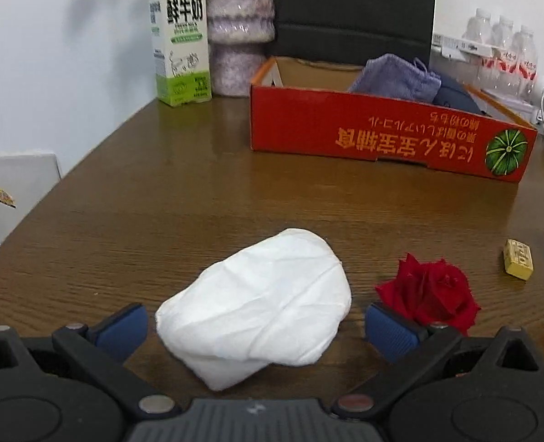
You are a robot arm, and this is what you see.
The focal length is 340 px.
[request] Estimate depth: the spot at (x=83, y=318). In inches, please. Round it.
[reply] 7 in
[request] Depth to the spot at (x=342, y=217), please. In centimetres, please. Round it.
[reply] 26 cm
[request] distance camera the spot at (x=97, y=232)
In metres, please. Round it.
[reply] 0.23 m
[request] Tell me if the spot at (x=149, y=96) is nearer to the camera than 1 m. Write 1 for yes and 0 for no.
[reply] 1
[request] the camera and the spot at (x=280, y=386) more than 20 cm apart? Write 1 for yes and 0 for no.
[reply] 0
